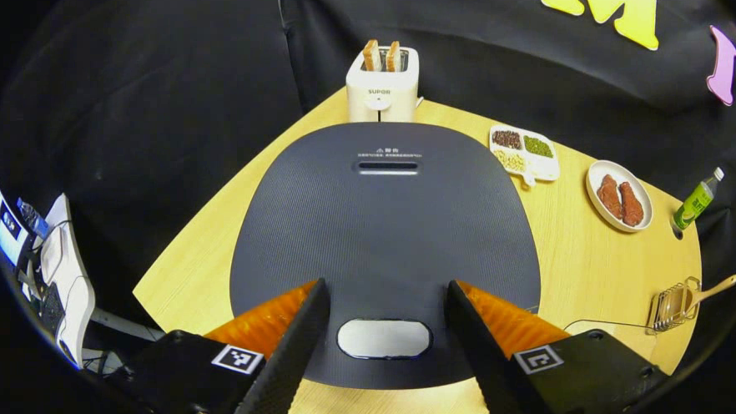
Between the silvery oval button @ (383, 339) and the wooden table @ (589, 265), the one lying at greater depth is the wooden table.
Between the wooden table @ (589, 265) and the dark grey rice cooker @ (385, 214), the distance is 36.2 cm.
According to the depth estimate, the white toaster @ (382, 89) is 35.8 cm from the camera.
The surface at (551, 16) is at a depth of 33.8 cm.
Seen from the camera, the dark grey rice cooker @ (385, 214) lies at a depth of 17.1 cm.
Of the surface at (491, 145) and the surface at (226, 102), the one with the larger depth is the surface at (226, 102).
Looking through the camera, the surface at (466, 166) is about 18.6 cm away.
